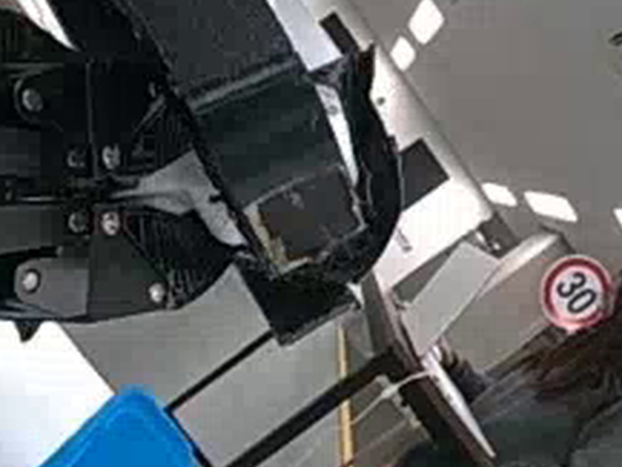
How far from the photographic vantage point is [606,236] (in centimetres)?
533.6

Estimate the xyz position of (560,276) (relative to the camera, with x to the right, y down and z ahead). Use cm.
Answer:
(149.3, 26.5, 356.3)

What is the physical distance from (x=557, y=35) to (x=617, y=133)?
2.498 ft

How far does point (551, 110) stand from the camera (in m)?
4.573

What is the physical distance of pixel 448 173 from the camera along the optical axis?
29.554ft

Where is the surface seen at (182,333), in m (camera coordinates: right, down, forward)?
(-0.608, 0.486, 3.272)

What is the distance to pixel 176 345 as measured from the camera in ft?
10.313

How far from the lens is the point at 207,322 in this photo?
11.921 feet

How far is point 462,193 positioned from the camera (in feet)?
29.191

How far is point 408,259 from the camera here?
350.05 inches

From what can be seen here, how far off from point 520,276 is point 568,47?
3.502m

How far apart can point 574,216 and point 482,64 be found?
1.759 m

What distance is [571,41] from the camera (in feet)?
11.789

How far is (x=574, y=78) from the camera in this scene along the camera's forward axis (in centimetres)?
386.0

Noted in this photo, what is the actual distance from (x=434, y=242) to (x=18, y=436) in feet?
28.212

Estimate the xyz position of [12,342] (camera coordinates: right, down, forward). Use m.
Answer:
(-0.239, 0.088, 0.573)

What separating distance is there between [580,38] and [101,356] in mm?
3036
